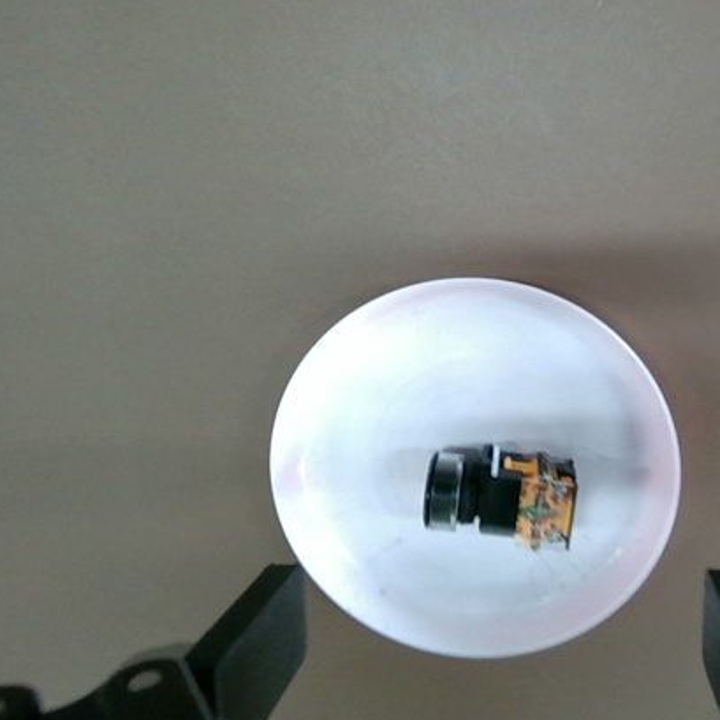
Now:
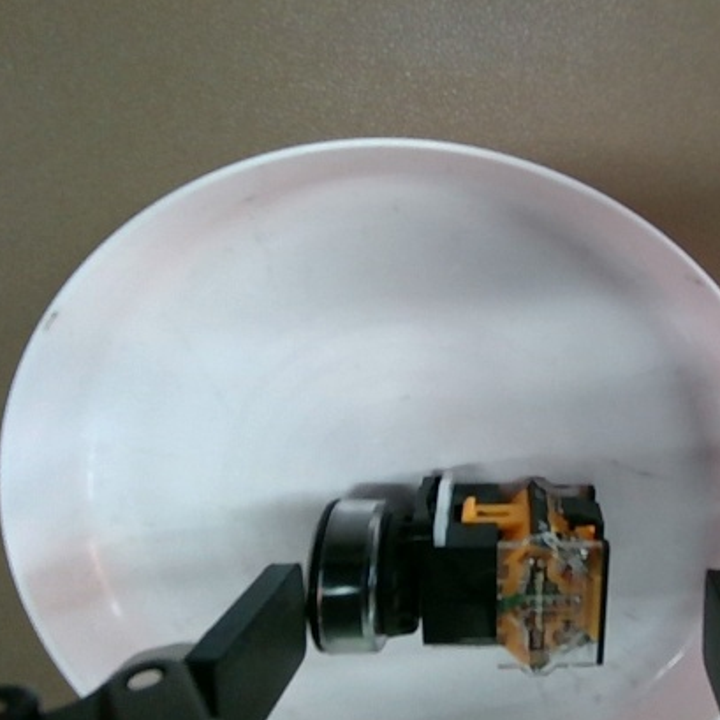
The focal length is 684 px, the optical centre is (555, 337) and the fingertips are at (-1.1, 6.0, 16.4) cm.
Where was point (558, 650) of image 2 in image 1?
[546, 539]
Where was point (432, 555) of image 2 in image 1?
[489, 482]
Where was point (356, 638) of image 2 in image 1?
[446, 523]
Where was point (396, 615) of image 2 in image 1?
[467, 512]
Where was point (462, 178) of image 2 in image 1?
[517, 297]
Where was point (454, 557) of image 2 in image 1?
[500, 484]
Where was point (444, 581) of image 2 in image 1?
[493, 497]
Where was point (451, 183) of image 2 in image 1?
[513, 298]
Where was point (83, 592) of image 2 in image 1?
[294, 489]
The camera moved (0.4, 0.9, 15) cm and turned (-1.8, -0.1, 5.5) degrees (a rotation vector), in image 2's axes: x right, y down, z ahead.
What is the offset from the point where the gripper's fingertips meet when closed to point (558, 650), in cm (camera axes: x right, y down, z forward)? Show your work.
In image 1: (546, 539)
Lens distortion: small
Without the rotation = (546, 539) rotated by (1.8, 0.1, -5.5) degrees = (565, 516)
Shift in y = 516 - 650 = -134 px
Pixels from centre = 516 - 337 = 179 px
Depth = (focal length * move down - pixels from centre * move ahead) / shift = (684 * 0.9 - 179 * 15) / (-134) = (615.6 - 2685) / (-134) = -2069.4 / (-134) = 15.4 cm
Right of the camera = (x - centre x) * depth / focal length = (558 - 555) * 15.4 / 684 = 0.1 cm
Down from the camera = (y - centre y) * depth / focal length = (650 - 337) * 15.4 / 684 = 7.0 cm
From the fingertips = (right, down, depth) - fingertips = (0.1, 7.0, 15.4) - (-1.1, 6.0, 16.4) = (1.2, 1.0, -1.0) cm
Would closing now pinch that exact spot? maybe
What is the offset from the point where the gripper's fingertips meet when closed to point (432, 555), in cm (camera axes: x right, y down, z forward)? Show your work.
In image 1: (489, 482)
Lens distortion: small
Without the rotation = (489, 482) rotated by (1.8, 0.1, -5.5) degrees = (504, 465)
Shift in y = 465 - 555 = -90 px
Pixels from centre = 465 - 337 = 128 px
Depth = (focal length * move down - pixels from centre * move ahead) / shift = (684 * 0.9 - 128 * 15) / (-90) = (615.6 - 1920) / (-90) = -1304.4 / (-90) = 14.5 cm
Right of the camera = (x - centre x) * depth / focal length = (432 - 555) * 14.5 / 684 = -2.6 cm
Down from the camera = (y - centre y) * depth / focal length = (555 - 337) * 14.5 / 684 = 4.6 cm
From the fingertips = (right, down, depth) - fingertips = (-2.6, 4.6, 14.5) - (-1.1, 6.0, 16.4) = (-1.5, -1.4, -1.9) cm
Would closing now pinch that exact spot? maybe
